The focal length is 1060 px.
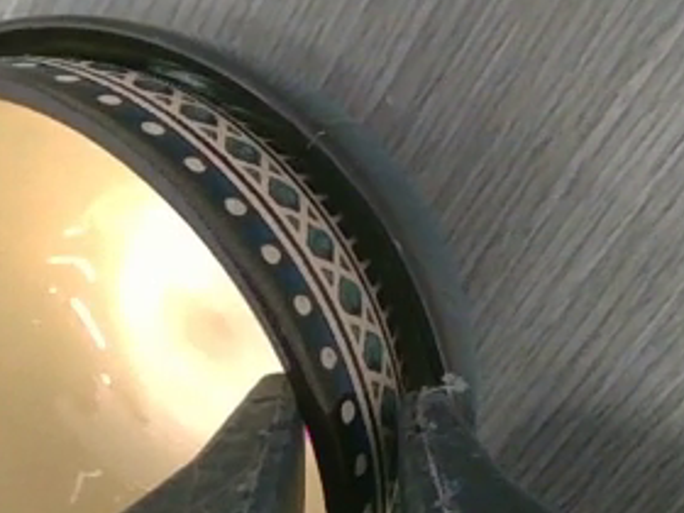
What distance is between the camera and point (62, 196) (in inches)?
7.10

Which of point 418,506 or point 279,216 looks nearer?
point 418,506

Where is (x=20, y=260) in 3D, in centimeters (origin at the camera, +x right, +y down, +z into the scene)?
(-5.6, 0.1, 18.7)

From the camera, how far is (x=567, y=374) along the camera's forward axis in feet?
0.694

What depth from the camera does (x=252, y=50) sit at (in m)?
0.219

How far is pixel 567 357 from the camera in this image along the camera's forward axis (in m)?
0.211

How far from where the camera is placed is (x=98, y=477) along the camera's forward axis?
0.193 metres

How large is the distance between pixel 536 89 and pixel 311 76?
0.046 metres

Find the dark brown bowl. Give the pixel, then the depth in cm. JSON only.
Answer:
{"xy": [57, 318], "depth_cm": 19.1}

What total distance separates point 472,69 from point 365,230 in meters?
0.069

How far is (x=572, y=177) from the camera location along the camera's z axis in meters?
0.203

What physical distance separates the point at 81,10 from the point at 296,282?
120 mm

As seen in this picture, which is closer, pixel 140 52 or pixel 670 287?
pixel 140 52

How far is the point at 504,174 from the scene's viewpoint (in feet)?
0.679

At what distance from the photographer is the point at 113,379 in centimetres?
19.3

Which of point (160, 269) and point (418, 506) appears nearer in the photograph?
point (418, 506)

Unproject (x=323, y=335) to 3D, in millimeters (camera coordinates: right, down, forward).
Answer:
(-2, 10, 137)

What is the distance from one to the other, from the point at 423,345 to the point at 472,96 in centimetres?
7.5
